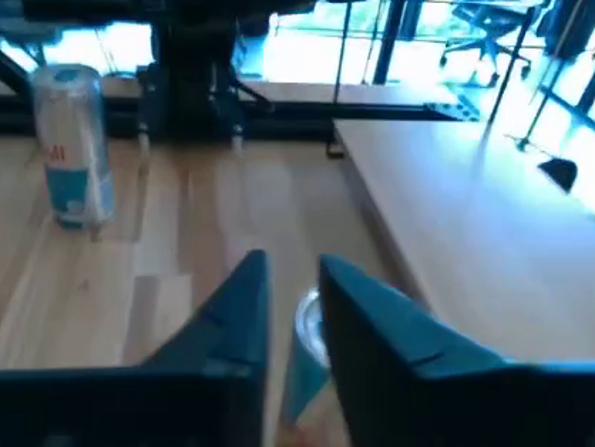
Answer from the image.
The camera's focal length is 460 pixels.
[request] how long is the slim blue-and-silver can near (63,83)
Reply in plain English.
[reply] Estimated 137 millimetres.
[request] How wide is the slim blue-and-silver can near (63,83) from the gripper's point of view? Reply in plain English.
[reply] 48 millimetres, roughly.
